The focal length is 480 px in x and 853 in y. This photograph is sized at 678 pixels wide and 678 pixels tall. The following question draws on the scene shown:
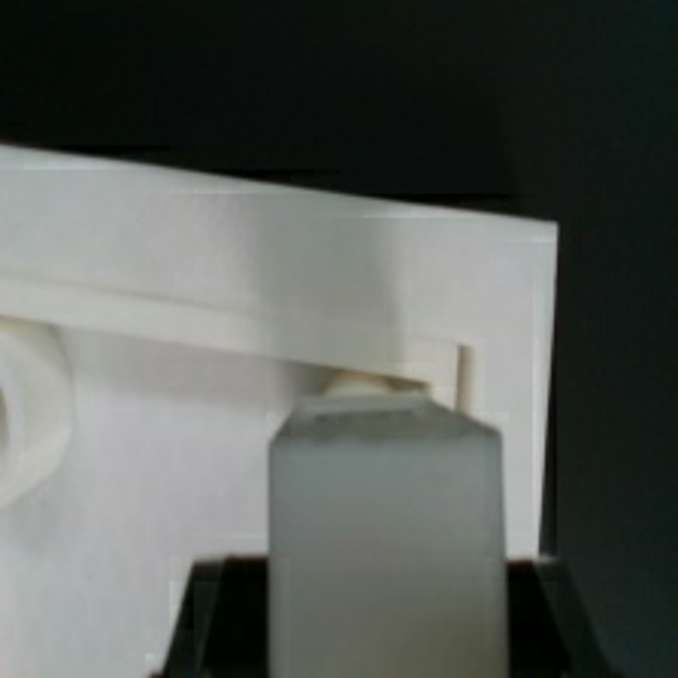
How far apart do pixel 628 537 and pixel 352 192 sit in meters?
0.11

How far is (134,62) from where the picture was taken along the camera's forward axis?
0.15 metres

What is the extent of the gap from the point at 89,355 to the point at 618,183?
172 mm

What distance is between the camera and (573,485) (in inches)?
6.09

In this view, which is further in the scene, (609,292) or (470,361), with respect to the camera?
(609,292)

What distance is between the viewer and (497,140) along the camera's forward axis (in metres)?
0.15

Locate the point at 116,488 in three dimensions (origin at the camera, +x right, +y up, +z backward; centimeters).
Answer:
(-7.6, -2.9, -16.1)

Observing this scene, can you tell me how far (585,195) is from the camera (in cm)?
15.0

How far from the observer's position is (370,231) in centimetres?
12.6

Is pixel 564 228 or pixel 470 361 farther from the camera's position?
pixel 564 228

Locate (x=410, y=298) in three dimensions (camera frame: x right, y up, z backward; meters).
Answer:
(0.018, 0.005, -0.127)

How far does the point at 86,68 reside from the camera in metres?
0.15

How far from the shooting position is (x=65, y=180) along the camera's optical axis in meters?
0.13

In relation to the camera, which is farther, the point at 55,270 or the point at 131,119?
the point at 131,119

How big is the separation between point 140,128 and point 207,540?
0.259ft

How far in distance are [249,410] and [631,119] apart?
0.13 meters

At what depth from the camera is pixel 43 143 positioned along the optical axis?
0.16 metres

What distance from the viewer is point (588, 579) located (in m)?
0.16

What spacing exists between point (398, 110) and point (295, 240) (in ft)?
0.15

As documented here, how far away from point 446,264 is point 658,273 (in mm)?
75

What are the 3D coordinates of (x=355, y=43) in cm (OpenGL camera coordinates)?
(0.4, 5.1, -15.1)
